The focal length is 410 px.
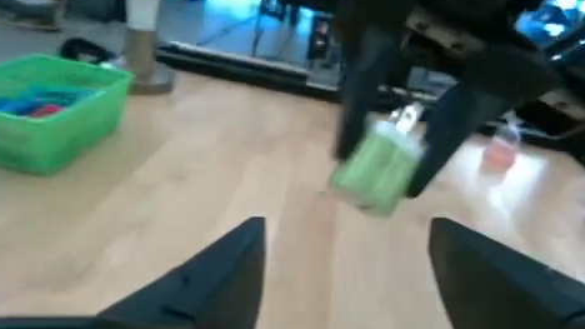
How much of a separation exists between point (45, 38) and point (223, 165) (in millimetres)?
3654

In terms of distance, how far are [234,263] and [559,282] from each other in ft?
0.191

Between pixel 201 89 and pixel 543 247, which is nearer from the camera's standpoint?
pixel 543 247

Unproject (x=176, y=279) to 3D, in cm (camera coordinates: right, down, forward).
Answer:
(-2.0, 2.0, 7.1)

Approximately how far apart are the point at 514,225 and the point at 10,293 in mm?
418

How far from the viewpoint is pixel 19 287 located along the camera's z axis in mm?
242

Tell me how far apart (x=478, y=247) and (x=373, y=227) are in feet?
0.915

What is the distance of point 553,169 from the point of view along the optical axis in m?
0.551

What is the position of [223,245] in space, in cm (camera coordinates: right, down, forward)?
(-1.5, 1.7, 8.7)

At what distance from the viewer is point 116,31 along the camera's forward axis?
3649mm

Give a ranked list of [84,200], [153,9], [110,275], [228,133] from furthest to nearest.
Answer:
[153,9] > [228,133] > [84,200] > [110,275]

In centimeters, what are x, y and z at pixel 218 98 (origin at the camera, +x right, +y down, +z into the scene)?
(-10.4, -9.4, 57.5)

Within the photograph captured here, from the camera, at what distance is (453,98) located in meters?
0.186

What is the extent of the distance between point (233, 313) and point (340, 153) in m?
0.106

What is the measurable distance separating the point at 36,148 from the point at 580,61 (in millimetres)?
367

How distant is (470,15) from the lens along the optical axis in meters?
0.179

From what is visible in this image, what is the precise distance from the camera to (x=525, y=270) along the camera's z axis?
7.2 centimetres

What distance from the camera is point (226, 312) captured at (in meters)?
0.073

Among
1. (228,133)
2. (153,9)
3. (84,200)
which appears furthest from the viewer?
(153,9)

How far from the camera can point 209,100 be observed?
22.23 inches

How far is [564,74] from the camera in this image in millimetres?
183

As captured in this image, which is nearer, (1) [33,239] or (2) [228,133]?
(1) [33,239]

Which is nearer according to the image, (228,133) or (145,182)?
(145,182)
